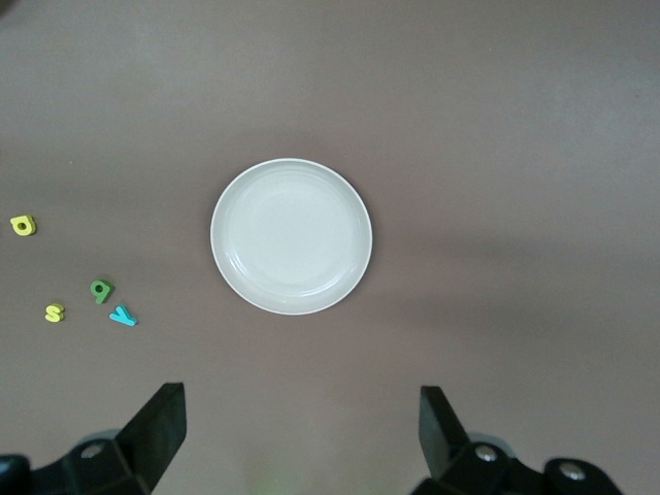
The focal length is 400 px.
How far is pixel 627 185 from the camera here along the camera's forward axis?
19.02 inches

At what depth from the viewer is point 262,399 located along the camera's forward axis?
583 millimetres

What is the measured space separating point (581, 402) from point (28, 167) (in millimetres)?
810

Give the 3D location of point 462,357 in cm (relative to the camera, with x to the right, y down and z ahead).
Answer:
(18.0, 15.0, 55.1)

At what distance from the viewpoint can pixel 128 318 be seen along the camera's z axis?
54.9 centimetres

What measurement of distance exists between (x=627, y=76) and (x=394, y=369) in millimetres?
457

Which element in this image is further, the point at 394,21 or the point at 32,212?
the point at 32,212

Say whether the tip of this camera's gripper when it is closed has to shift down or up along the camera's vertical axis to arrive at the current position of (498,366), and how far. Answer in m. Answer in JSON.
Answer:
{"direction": "down", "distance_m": 0.104}

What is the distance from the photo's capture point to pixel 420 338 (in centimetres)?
54.6

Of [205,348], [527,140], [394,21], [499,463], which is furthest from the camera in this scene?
[205,348]

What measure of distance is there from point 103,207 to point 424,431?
512 mm

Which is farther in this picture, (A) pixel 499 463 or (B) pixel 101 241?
(B) pixel 101 241

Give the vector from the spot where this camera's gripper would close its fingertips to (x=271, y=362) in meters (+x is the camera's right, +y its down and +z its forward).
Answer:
(-0.076, 0.101, 0.401)

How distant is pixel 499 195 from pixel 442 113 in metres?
0.122

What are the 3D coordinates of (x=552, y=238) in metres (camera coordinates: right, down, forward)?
(0.279, -0.013, 0.504)

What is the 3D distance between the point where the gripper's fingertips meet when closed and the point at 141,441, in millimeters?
66

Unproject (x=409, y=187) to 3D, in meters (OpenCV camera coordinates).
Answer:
(0.095, -0.076, 0.493)

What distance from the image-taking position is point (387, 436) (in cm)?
59.1

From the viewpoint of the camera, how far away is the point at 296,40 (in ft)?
1.487

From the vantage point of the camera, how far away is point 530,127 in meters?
0.469

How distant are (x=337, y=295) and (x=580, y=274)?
316mm

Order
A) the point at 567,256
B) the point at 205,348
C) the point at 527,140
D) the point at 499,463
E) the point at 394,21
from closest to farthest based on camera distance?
the point at 499,463, the point at 394,21, the point at 527,140, the point at 567,256, the point at 205,348

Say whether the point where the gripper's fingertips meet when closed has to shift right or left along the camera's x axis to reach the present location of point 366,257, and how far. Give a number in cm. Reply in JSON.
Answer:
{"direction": "right", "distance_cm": 5.3}

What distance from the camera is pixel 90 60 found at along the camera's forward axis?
1.530 ft

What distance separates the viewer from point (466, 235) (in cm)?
50.6

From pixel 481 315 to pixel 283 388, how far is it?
296 mm

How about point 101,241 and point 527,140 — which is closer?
point 527,140
